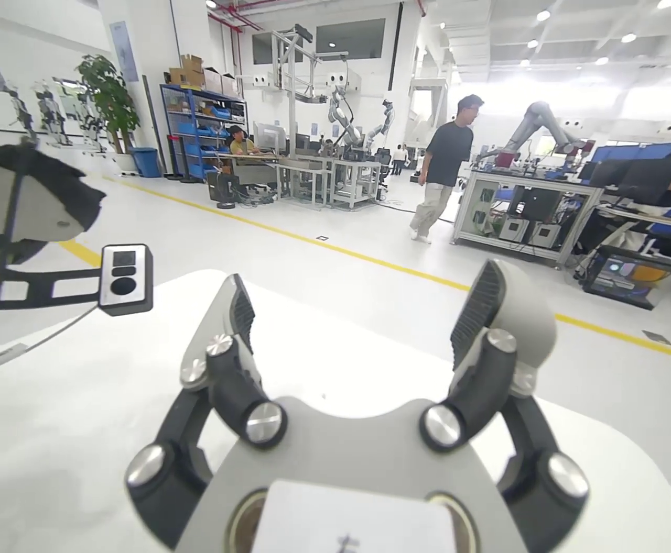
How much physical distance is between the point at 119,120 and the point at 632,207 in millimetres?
7217

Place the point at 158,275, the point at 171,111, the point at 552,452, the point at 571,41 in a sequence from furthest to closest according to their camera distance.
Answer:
the point at 571,41
the point at 171,111
the point at 158,275
the point at 552,452

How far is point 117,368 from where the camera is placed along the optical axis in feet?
1.256

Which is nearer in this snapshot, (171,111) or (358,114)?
(171,111)

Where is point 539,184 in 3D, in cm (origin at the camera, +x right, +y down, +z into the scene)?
(204.6, -82.8, 260.4)

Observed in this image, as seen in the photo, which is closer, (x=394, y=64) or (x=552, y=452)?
(x=552, y=452)

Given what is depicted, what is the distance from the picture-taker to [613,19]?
3.895m

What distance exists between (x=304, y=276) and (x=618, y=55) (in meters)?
7.094

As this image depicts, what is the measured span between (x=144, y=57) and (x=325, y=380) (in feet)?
18.833

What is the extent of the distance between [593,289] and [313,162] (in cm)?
401.1

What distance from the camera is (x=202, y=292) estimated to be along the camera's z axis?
58.7cm

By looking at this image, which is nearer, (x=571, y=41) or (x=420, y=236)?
(x=420, y=236)

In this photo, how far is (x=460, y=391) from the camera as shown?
0.063m

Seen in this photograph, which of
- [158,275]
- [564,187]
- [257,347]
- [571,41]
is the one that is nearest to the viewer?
[257,347]

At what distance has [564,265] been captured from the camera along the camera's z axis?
2.658 m

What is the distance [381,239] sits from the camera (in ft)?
9.923

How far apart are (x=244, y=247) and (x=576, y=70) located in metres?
7.103

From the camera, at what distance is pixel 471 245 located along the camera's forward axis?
122.77 inches

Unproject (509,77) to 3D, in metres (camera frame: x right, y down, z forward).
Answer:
(3.450, -4.067, 5.237)

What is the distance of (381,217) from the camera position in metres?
3.896

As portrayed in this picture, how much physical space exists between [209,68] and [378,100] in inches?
130.56

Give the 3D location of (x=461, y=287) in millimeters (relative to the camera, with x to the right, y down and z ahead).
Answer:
(970, 262, 2145)

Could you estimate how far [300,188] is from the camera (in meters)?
4.280
